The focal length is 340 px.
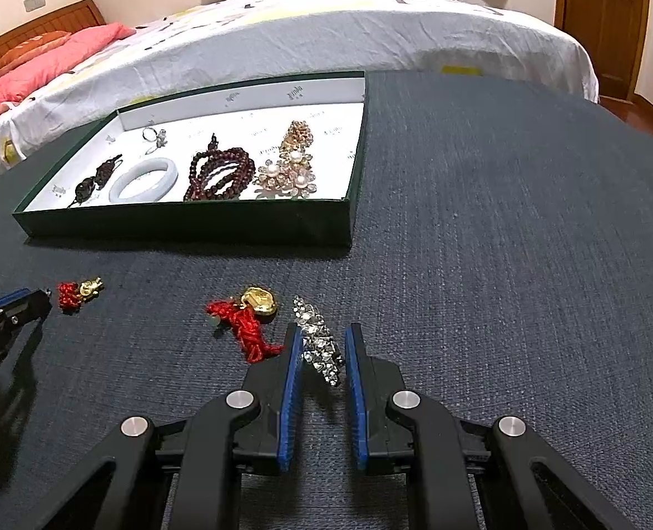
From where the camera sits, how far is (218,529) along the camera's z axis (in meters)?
0.04

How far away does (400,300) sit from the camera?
16.8 cm

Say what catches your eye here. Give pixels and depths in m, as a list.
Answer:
- rhinestone brooch [319, 340]: 0.127 m

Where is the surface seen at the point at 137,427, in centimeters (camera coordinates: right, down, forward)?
(-4.4, 3.8, 6.5)

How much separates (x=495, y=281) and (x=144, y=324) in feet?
0.64

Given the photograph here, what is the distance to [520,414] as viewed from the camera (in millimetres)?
121

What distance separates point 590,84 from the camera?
1.338 ft

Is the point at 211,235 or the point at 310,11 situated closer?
the point at 211,235

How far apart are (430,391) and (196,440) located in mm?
103

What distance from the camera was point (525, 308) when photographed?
0.507 ft

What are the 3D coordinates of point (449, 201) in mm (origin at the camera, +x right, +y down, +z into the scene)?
(82, -41, 214)

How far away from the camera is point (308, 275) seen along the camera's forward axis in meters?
0.19

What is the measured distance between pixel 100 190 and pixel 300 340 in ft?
0.95

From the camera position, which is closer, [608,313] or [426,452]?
[426,452]

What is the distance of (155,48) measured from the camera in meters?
0.54

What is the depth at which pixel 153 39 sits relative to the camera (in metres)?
0.71

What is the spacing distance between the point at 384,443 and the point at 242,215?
0.478 ft

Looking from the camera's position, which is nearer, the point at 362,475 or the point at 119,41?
the point at 362,475
